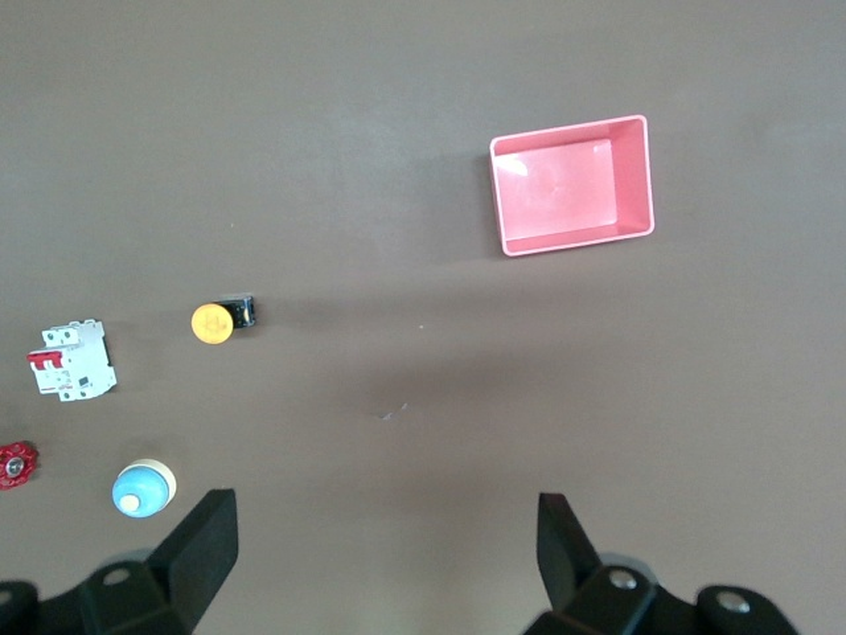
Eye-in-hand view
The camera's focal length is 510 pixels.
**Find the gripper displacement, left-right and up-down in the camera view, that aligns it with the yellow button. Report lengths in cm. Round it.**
19 cm to the left, 2 cm up

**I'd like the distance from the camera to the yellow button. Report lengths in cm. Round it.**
48 cm

